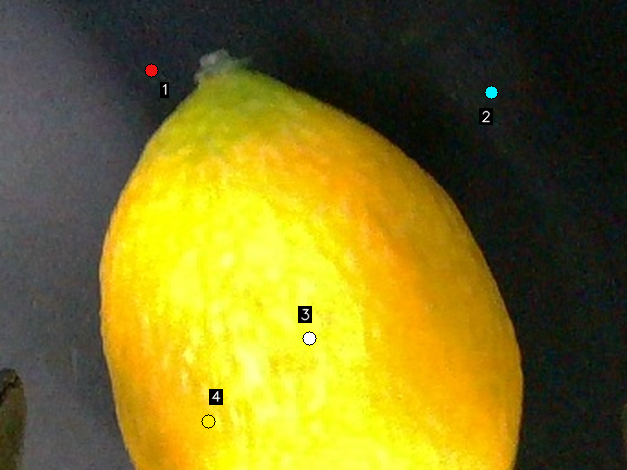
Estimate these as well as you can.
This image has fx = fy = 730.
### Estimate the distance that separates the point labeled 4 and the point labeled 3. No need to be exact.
17 mm

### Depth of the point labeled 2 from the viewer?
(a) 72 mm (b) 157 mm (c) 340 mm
(b)

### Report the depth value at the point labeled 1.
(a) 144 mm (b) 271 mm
(a)

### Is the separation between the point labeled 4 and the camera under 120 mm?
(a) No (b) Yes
(b)

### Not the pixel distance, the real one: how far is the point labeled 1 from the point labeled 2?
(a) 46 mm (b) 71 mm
(b)

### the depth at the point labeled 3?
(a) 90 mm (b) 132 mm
(a)

